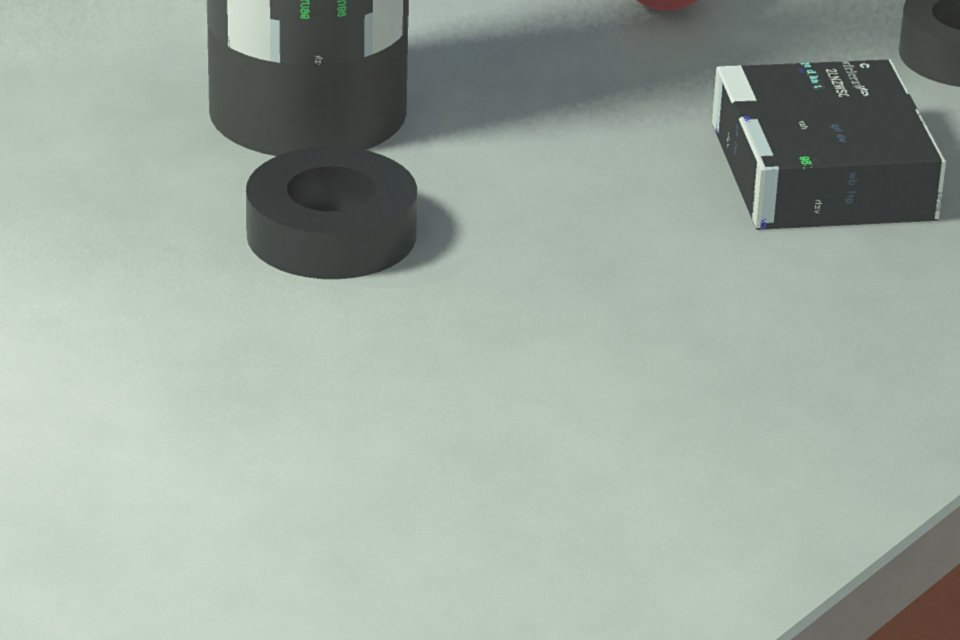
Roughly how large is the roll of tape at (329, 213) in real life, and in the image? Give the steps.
Actual size ≈ 6.0 cm
Endpoints: (246, 213), (416, 213)
Apparent size = 416 - 246 = 170 px
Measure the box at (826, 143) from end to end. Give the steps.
Actual size ≈ 8.1 cm
Endpoints: (722, 148), (933, 139)
Apparent size = √((933 - 722)² + (148 - 139)²) = 211 px
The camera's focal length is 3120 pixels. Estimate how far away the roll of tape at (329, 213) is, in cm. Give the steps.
Depth = focal length · actual size / apparent size = 3120 · 6.0 / 170 = 110.1 cm
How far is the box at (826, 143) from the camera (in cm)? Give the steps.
Depth = focal length · actual size / apparent size = 3120 · 8.1 / 211 = 119.8 cm
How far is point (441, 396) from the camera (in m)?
1.038
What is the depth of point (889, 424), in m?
1.032
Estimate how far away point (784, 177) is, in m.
1.123
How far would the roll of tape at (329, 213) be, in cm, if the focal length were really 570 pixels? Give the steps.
Depth = focal length · actual size / apparent size = 570 · 6.0 / 170 = 20.1 cm
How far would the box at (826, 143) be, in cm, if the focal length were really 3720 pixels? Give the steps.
Depth = focal length · actual size / apparent size = 3720 · 8.1 / 211 = 142.8 cm
